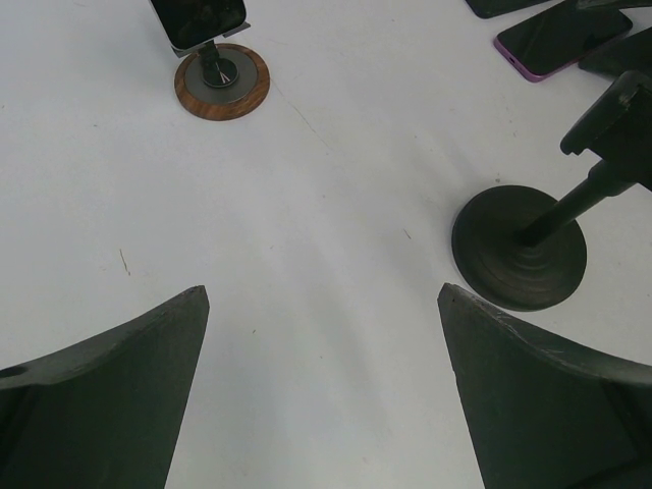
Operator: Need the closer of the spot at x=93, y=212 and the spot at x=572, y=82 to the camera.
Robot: the spot at x=93, y=212
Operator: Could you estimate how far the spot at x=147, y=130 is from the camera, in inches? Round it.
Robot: 15 inches
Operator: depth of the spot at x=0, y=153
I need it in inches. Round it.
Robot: 14 inches
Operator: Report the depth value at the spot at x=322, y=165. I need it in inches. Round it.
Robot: 14 inches
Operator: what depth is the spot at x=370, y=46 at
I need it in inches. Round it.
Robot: 16 inches
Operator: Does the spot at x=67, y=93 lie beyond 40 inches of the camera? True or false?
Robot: false
